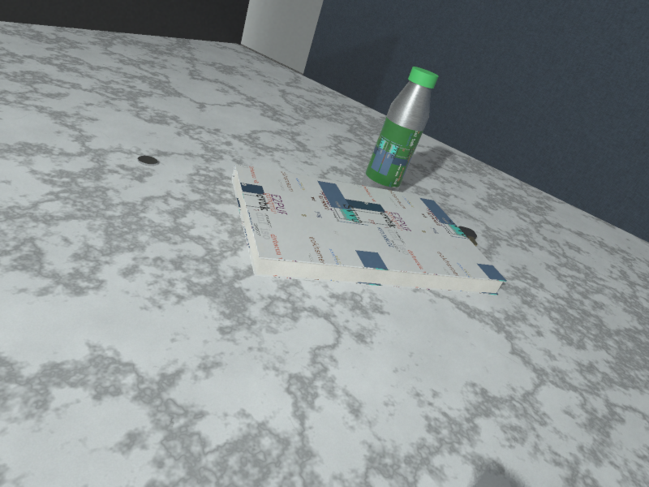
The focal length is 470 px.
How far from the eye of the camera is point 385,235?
17.24 inches

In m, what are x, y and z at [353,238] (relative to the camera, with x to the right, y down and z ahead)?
(0.025, -0.005, 0.414)

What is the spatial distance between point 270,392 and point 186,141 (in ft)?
1.148

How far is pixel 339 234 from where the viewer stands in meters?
0.413

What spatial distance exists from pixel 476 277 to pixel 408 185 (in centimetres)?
23.0

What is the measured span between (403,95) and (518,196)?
322 mm

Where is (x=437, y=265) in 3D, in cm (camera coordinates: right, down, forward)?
(10.1, 2.0, 41.9)

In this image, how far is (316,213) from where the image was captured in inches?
17.10

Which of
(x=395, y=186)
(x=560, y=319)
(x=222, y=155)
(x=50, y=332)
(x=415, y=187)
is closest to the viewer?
(x=50, y=332)

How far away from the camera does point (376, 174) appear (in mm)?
552

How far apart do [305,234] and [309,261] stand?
39mm

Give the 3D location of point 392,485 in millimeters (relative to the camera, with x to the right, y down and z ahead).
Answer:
(35, 124, 240)

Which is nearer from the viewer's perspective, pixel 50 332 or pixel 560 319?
pixel 50 332

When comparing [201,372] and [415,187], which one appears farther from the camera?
[415,187]

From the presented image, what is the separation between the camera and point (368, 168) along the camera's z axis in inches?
22.13

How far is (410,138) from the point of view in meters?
0.526

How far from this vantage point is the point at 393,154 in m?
0.535

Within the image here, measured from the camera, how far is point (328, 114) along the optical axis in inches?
31.77

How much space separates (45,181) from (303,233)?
210 mm

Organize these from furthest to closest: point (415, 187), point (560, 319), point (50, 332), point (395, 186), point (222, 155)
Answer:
point (415, 187), point (395, 186), point (222, 155), point (560, 319), point (50, 332)

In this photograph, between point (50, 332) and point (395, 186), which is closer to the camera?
point (50, 332)

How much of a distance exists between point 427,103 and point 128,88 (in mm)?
387

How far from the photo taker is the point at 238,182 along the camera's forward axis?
458 millimetres
